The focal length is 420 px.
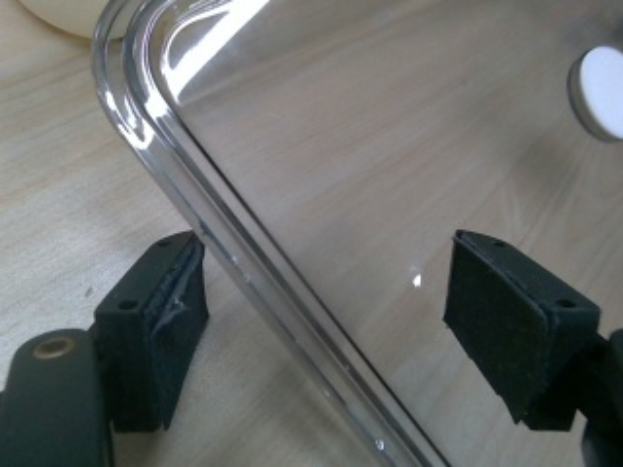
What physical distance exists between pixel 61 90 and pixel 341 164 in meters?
0.09

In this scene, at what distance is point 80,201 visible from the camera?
106 millimetres

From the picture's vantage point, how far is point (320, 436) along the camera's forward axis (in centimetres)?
10.8

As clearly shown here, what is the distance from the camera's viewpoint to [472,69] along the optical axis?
207 mm

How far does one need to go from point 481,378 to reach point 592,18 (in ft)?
0.90

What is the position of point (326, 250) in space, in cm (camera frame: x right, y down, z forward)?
(0.4, 0.5, 13.2)

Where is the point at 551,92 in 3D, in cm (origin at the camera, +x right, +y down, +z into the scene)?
(12.6, -7.4, 22.8)

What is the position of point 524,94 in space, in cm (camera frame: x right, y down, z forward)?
(10.6, -6.9, 21.6)

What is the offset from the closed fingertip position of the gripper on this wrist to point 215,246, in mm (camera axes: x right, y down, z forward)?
(-30, -4, 3)

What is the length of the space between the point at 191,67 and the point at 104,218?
6.1cm

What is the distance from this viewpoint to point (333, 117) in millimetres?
155

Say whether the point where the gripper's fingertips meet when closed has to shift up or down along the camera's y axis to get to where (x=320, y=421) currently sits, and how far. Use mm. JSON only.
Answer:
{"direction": "down", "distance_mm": 41}

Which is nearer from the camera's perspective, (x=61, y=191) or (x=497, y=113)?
(x=61, y=191)

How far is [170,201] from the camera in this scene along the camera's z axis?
0.12 meters

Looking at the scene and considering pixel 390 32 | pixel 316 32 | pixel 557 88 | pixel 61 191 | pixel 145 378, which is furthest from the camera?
pixel 557 88

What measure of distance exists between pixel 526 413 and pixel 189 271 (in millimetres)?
66

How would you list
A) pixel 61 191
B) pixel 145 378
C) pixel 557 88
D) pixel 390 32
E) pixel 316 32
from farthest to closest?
pixel 557 88 → pixel 390 32 → pixel 316 32 → pixel 61 191 → pixel 145 378

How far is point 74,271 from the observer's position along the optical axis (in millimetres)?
99

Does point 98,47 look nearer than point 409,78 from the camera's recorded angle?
Yes

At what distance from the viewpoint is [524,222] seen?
6.93 inches

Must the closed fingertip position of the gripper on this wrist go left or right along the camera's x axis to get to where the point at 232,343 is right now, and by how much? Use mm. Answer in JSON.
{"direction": "left", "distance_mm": 23}

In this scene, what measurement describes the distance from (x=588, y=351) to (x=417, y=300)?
69 mm

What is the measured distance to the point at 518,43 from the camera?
0.24 m

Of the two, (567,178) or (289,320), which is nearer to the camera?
(289,320)

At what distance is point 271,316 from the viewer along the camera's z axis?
116mm

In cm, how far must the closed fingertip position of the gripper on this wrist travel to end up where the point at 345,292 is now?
1.9

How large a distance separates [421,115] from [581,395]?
129 mm
